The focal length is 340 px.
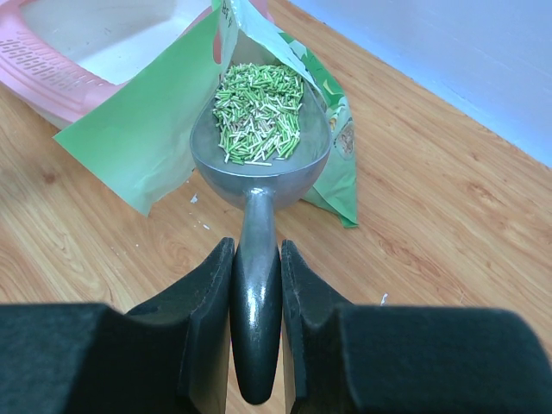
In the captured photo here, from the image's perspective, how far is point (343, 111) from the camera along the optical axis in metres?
0.402

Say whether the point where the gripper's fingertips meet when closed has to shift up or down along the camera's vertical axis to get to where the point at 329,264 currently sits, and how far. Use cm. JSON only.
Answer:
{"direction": "down", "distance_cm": 5.1}

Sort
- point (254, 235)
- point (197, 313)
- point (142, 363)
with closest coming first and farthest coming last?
point (142, 363) → point (197, 313) → point (254, 235)

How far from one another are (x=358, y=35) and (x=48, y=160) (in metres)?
0.602

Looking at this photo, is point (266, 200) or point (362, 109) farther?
point (362, 109)

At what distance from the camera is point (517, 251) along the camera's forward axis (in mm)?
451

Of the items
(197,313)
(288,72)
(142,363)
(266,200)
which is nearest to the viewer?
(142,363)

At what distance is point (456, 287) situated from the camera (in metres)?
0.405

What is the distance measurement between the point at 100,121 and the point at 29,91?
24.8cm

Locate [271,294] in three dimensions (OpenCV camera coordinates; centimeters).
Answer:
(-0.1, 3.1, 11.6)

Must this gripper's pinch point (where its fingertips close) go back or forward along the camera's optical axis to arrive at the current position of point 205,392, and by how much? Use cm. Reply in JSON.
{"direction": "back", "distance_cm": 7.3}

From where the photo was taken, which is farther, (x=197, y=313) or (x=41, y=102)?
(x=41, y=102)

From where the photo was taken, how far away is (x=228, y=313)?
11.4 cm

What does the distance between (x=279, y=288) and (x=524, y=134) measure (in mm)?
646

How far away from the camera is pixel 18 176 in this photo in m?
0.396

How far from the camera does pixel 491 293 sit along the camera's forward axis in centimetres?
40.8

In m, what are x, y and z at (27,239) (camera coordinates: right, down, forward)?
(-0.265, 0.037, 0.357)

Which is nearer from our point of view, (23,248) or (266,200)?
(266,200)

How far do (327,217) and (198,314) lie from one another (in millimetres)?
372

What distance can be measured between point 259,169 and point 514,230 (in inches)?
17.21

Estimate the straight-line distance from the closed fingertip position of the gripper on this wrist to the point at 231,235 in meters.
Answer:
0.253

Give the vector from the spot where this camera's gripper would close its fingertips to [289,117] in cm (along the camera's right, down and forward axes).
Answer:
(1.7, -8.0, 8.4)

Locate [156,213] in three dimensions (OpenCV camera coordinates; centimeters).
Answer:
(-13.9, 1.0, 39.8)

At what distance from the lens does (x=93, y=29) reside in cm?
53.3

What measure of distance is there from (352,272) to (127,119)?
0.976ft

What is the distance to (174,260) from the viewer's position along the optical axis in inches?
14.55

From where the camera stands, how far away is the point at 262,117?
0.229 metres
